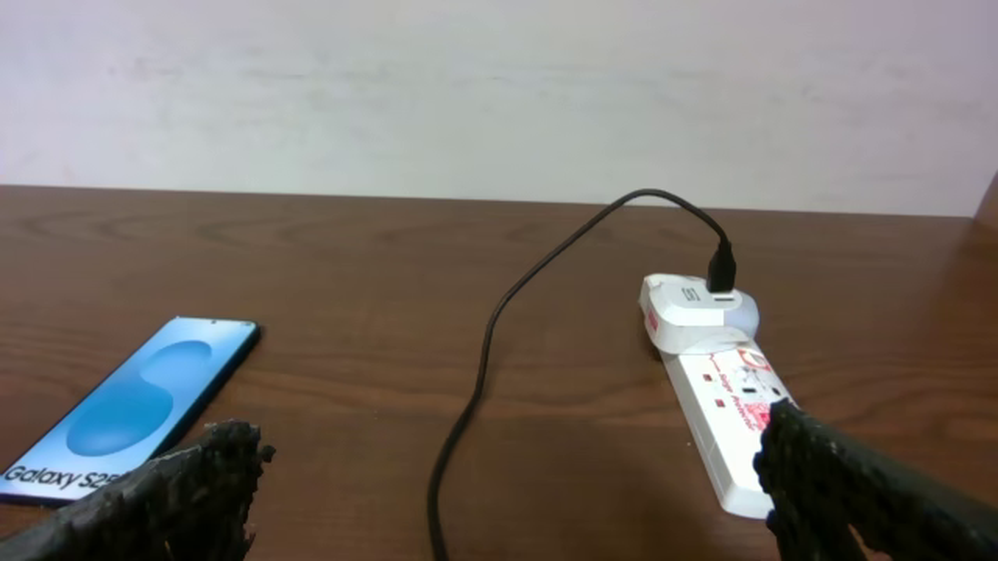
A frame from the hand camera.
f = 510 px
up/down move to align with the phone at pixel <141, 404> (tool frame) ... 0.128 meters down
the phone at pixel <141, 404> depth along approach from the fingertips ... 0.176 meters
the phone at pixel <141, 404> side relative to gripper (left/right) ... left
